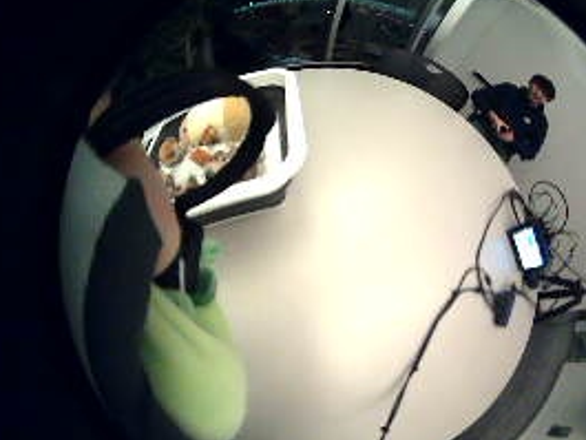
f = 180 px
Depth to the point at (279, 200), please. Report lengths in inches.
10.7 inches or so.
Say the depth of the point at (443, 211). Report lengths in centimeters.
28.3 centimeters or so.
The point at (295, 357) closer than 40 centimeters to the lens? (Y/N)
Y
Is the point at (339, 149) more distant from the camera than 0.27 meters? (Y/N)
Y
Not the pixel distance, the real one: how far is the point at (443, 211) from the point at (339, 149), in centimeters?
Somewhere around 26.4 centimeters.
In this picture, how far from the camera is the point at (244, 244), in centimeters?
Maybe 30.2 centimeters.
